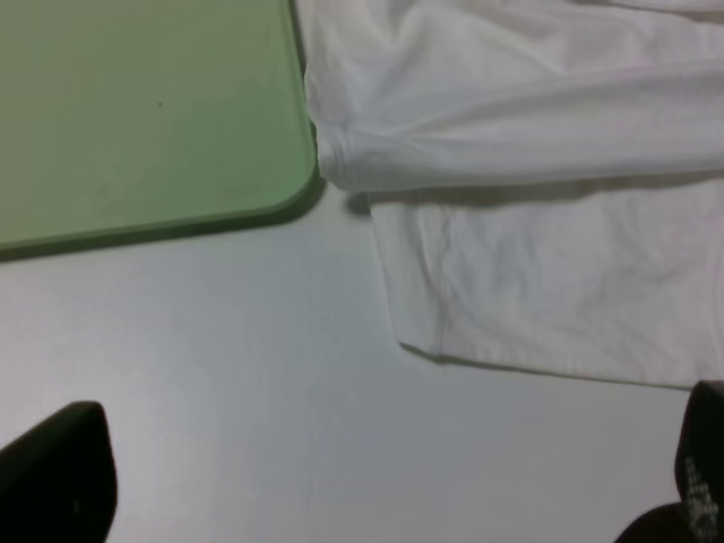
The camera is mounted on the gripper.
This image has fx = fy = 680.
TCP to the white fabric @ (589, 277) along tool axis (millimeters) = 217
